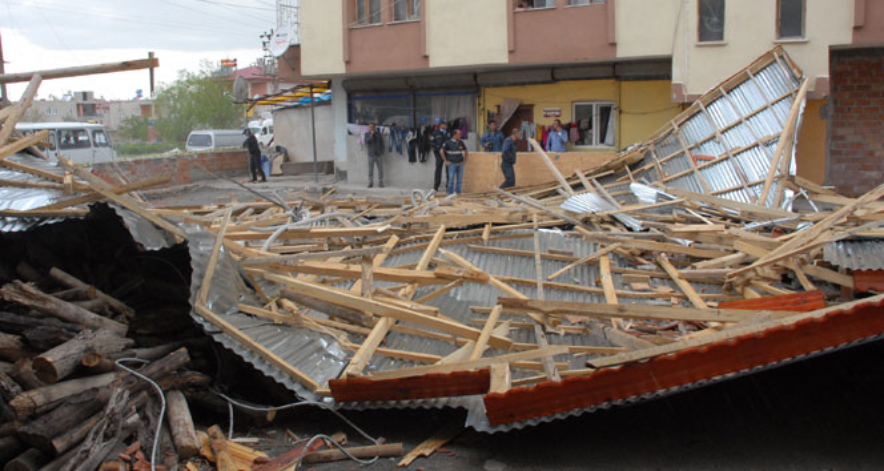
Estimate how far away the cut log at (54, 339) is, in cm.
515.6
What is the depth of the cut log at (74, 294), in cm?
596.5
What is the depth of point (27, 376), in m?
4.68
